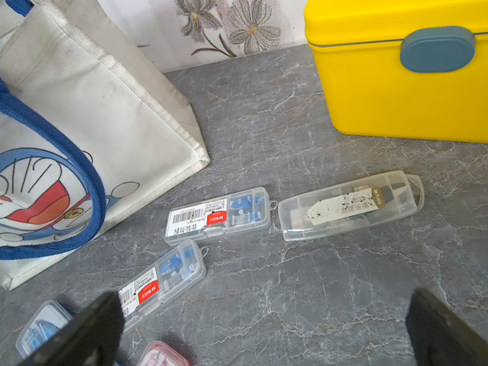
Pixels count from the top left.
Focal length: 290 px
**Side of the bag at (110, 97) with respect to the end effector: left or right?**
left

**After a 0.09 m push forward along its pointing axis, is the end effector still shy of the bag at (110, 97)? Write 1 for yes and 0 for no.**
1

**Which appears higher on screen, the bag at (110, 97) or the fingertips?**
the bag at (110, 97)

